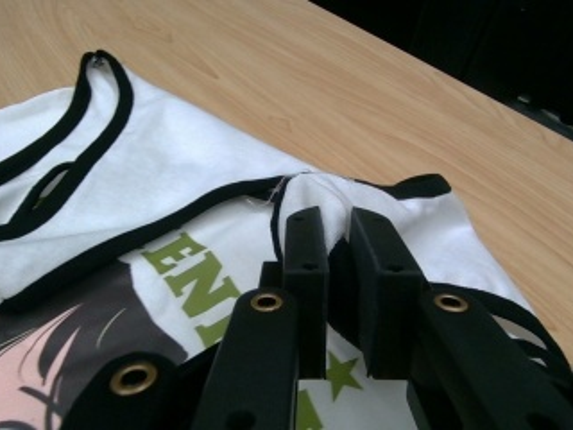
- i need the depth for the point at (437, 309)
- 6.7 centimetres
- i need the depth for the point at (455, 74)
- 135.4 centimetres
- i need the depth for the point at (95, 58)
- 25.1 centimetres
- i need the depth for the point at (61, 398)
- 13.7 centimetres
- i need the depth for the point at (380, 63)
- 36.2 centimetres
